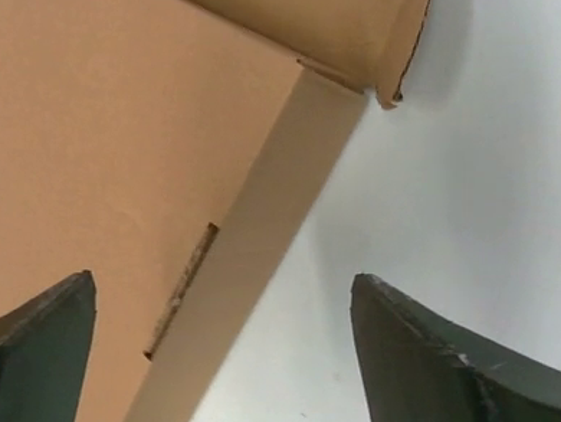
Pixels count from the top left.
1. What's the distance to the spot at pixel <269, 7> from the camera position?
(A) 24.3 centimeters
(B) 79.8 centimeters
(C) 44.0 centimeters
(A) 24.3 centimeters
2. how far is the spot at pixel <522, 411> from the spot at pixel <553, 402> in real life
0.4 centimeters
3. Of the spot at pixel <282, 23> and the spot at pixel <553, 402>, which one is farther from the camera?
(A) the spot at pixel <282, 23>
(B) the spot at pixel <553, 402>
(A) the spot at pixel <282, 23>
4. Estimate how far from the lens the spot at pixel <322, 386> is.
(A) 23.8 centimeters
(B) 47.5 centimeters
(A) 23.8 centimeters
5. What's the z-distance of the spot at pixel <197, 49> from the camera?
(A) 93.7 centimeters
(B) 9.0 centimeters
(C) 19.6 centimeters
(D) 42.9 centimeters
(C) 19.6 centimeters
